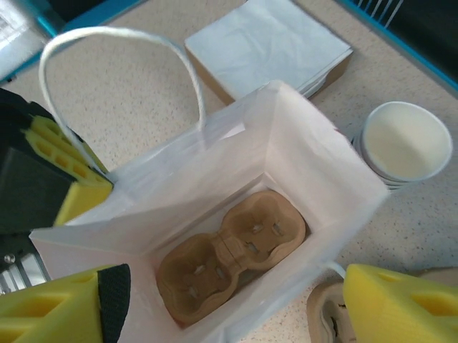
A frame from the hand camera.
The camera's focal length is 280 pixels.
Q1. Measured only along the gripper's pointing direction, how far away from the fingertips is the bag seen at column 270, row 141 (meters)? Just the number.
A1. 0.220

Q2. from the fingertips, is the brown pulp cup carrier seen at column 261, row 230 under 0.1 m away
Return a boolean.
A2. False

Q3. Relative to the hand, does the bag seen at column 270, row 141 fall on the left or right?
A3. right

